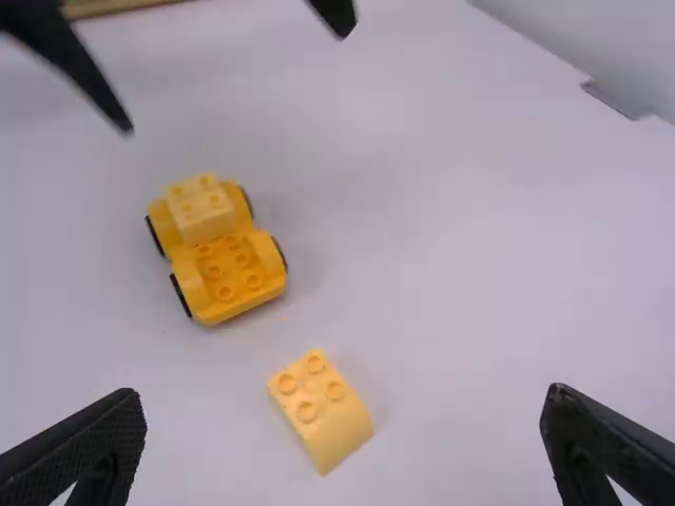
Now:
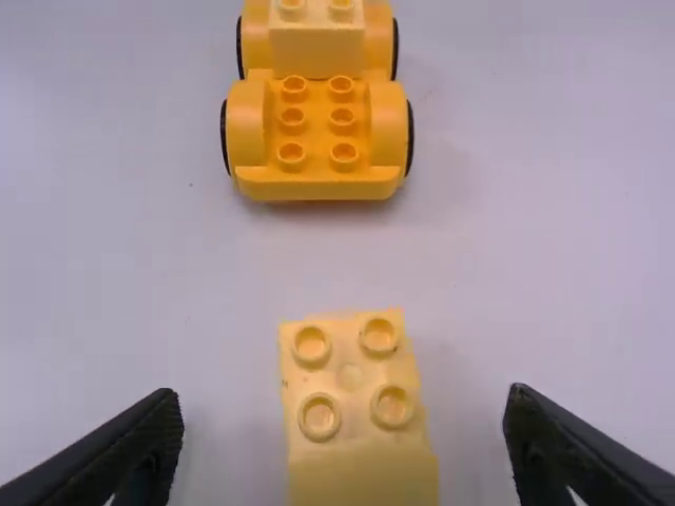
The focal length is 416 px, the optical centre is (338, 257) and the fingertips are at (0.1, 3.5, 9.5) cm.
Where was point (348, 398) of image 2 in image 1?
[314, 396]
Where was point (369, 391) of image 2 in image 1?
[322, 389]
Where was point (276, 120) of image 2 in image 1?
[207, 277]
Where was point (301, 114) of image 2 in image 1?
[218, 267]
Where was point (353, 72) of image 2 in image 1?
[233, 229]
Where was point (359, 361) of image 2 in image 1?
[310, 378]
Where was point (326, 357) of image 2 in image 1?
[295, 385]
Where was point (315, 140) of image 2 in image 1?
[234, 279]
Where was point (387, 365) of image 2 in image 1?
[324, 374]
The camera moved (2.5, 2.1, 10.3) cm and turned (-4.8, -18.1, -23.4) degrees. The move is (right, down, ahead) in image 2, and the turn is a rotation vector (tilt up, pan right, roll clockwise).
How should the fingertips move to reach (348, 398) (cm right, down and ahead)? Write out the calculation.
Same point in image 1: (314, 396)
Lens distortion: small
With the camera's turn undone = (314, 396) rotated by (4.8, 18.1, 23.4) degrees = (396, 366)
Parallax in x = 396 - 348 = 48 px
Pixels from centre = 396 - 338 = 58 px
Depth = (focal length * move right - pixels from centre * move ahead) / parallax = (416 * 2.5 - 58 * 10.3) / 48 = (1040 - 597.4) / 48 = 442.6 / 48 = 9.2 cm
Right of the camera = (x - centre x) * depth / focal length = (348 - 338) * 9.2 / 416 = 0.2 cm
Down from the camera = (y - centre y) * depth / focal length = (398 - 257) * 9.2 / 416 = 3.1 cm
Offset = (right, down, depth) - fingertips = (0.2, 3.1, 9.2) - (0.1, 3.5, 9.5) = (0.1, -0.4, -0.3) cm
Between the fingers? yes
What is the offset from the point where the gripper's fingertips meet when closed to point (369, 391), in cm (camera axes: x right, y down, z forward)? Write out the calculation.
Same point in image 1: (322, 389)
Lens distortion: small
With the camera's turn undone = (322, 389) rotated by (4.8, 18.1, 23.4) degrees = (406, 364)
Parallax in x = 406 - 369 = 37 px
Pixels from centre = 406 - 338 = 68 px
Depth = (focal length * move right - pixels from centre * move ahead) / parallax = (416 * 2.5 - 68 * 10.3) / 37 = (1040 - 700.4) / 37 = 339.6 / 37 = 9.2 cm
Right of the camera = (x - centre x) * depth / focal length = (369 - 338) * 9.2 / 416 = 0.7 cm
Down from the camera = (y - centre y) * depth / focal length = (391 - 257) * 9.2 / 416 = 3.0 cm
Offset = (right, down, depth) - fingertips = (0.7, 3.0, 9.2) - (0.1, 3.5, 9.5) = (0.6, -0.5, -0.3) cm
Between the fingers? yes
